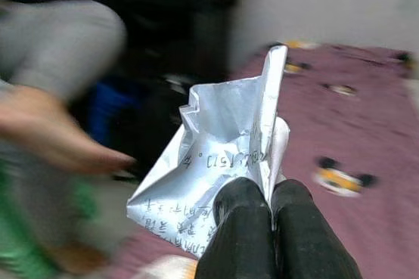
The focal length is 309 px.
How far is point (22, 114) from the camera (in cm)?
54.5
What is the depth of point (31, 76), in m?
0.609
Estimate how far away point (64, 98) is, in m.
0.620
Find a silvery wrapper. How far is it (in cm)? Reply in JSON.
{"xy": [220, 144], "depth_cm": 12.9}
